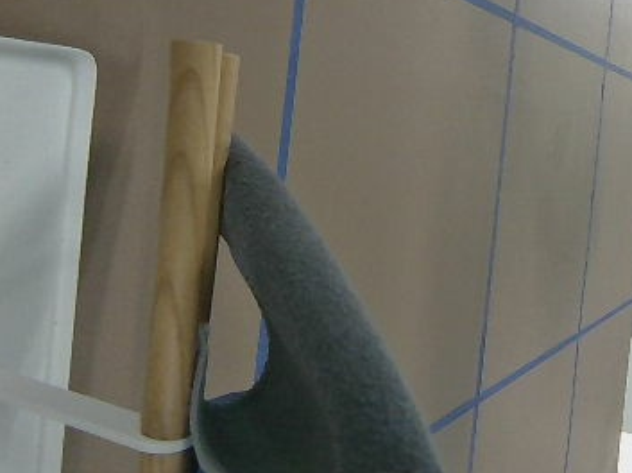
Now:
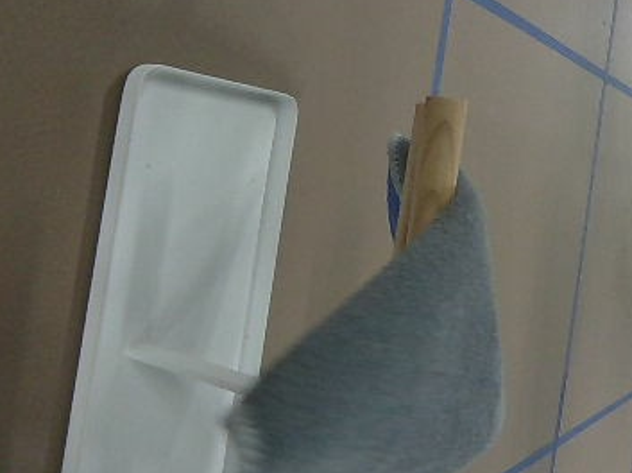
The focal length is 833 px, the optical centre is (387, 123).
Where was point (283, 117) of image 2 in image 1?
[80, 76]
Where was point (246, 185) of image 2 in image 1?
[36, 155]
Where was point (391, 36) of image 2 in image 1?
out of view
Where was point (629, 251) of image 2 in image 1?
[554, 199]
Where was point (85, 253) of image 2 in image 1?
out of view
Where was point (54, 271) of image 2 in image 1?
out of view
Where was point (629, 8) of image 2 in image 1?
out of view
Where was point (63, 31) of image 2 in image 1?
out of view
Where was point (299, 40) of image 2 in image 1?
out of view
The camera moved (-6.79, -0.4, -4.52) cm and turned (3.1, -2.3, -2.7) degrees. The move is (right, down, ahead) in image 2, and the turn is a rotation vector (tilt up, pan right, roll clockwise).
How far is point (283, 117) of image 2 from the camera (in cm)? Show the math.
Same point in image 1: (80, 76)
Lens distortion: small
Without the rotation = (80, 76) rotated by (-3.1, 2.3, 2.7) degrees = (119, 108)
Shift in x = 119 - 283 = -164 px
Pixels from centre = 119 - 387 = -268 px
Depth = (focal length · move right - pixels from centre · move ahead) / shift = (833 · (-6.79) - (-268) · (-4.52)) / (-164) = (-5656.07 - 1211.36) / (-164) = -6867.43 / (-164) = 41.9 cm
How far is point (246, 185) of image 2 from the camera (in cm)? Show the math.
Same point in image 1: (36, 155)
Lens distortion: small
Without the rotation = (36, 155) rotated by (-3.1, 2.3, 2.7) degrees = (72, 184)
Shift in x = 72 - 246 = -174 px
Pixels from centre = 72 - 387 = -315 px
Depth = (focal length · move right - pixels from centre · move ahead) / shift = (833 · (-6.79) - (-315) · (-4.52)) / (-174) = (-5656.07 - 1423.8) / (-174) = -7079.87 / (-174) = 40.7 cm
